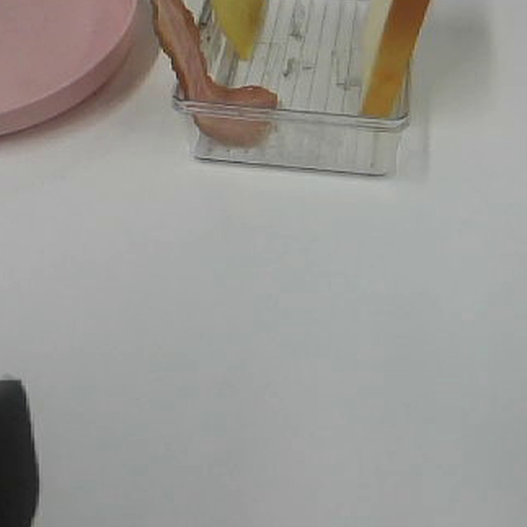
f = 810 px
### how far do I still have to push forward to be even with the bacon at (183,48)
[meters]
0.358

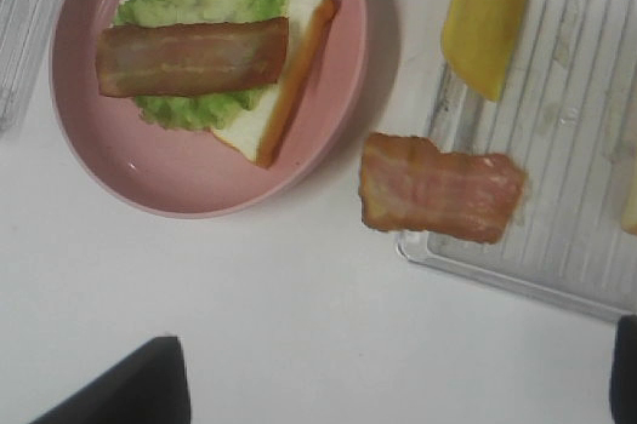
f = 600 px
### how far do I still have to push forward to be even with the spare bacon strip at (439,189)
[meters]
0.191

